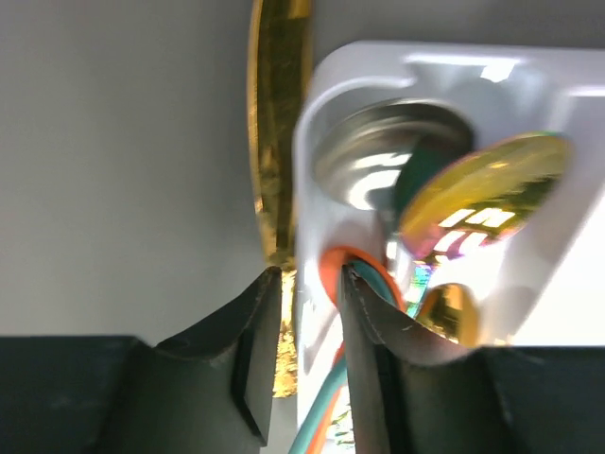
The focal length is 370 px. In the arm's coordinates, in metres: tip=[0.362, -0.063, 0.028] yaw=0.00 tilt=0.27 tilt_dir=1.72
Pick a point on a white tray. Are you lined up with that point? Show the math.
White tray: at (511, 90)
Spot straight below the gripper: (310, 261)
Error right in the picture: about 0.063 m
Error up in the picture: about 0.071 m
Picture right, in the arm's axes = (cos(yaw), sin(yaw)) = (cos(0.00), sin(0.00)) = (1.000, 0.000)
Picture up, in the arm's axes = (-sin(yaw), cos(yaw)) = (0.000, 1.000)
Move = error right * picture right + error up * picture up = 0.063 * (1.000, 0.000) + 0.071 * (0.000, 1.000) = (0.063, 0.071) m
New position = tip + move = (0.362, -0.063) + (0.063, 0.071) = (0.425, 0.008) m
Distance to move = sqrt(0.063^2 + 0.071^2) = 0.095 m
Lined up (within 0.02 m)? 0.095 >= 0.02, so no
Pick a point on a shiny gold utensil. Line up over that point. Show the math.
Shiny gold utensil: at (280, 37)
Spot straight below the gripper: (310, 261)
Error right in the picture: about -0.009 m
Error up in the picture: about 0.086 m
Picture right, in the arm's axes = (cos(yaw), sin(yaw)) = (cos(0.00), sin(0.00)) = (1.000, 0.000)
Picture up, in the arm's axes = (-sin(yaw), cos(yaw)) = (0.000, 1.000)
Move = error right * picture right + error up * picture up = -0.009 * (1.000, 0.000) + 0.086 * (0.000, 1.000) = (-0.009, 0.086) m
New position = tip + move = (0.362, -0.063) + (-0.009, 0.086) = (0.353, 0.023) m
Distance to move = sqrt((-0.009)^2 + 0.086^2) = 0.086 m
Already lined up (within 0.02 m)? 0.086 >= 0.02, so no
